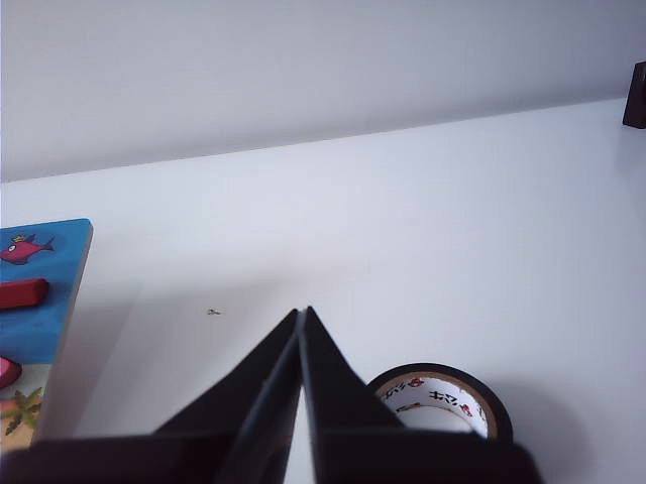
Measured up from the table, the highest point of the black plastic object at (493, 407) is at 2 cm.
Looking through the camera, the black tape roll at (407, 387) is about 21 cm away.
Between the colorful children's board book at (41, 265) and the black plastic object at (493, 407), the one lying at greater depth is the colorful children's board book.
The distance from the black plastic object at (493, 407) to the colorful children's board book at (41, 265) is 24 cm.
